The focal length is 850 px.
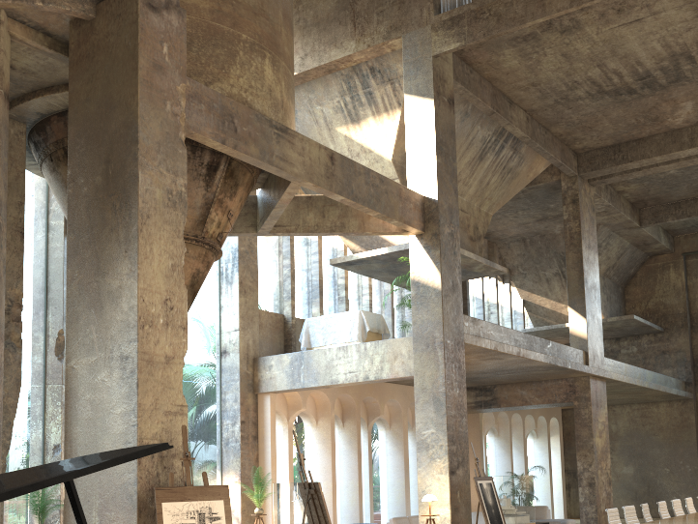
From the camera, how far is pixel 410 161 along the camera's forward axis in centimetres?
1511

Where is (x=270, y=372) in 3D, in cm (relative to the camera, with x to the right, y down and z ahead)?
(-155, 217, 1663)

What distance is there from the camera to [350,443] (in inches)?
742

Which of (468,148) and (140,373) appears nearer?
(140,373)

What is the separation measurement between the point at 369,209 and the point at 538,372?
7627 mm

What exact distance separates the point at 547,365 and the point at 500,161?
4928 millimetres

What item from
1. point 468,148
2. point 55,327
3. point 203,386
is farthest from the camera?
point 203,386

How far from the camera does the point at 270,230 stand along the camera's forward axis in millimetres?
14347

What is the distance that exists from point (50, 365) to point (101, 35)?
20.9 ft

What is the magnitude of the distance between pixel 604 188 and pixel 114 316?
1754 centimetres

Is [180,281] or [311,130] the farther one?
[311,130]

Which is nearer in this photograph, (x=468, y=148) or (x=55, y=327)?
(x=55, y=327)

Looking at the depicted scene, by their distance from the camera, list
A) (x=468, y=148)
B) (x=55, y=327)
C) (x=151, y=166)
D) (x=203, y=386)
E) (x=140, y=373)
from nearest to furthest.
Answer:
1. (x=140, y=373)
2. (x=151, y=166)
3. (x=55, y=327)
4. (x=468, y=148)
5. (x=203, y=386)

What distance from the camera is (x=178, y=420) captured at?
27.1 ft

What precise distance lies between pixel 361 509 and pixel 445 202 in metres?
7.58

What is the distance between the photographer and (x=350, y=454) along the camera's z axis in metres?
18.8

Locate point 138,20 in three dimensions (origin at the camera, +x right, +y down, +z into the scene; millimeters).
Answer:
(-2048, -2328, 8872)

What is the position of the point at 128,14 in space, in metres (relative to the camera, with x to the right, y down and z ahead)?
(-2.18, -2.41, 8.99)

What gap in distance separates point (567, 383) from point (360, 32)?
946cm

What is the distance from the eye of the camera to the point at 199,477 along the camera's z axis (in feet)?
180

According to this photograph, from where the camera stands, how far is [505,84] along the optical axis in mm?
17624

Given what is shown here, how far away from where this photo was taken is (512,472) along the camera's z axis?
81.5ft

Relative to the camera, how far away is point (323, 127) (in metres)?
17.7
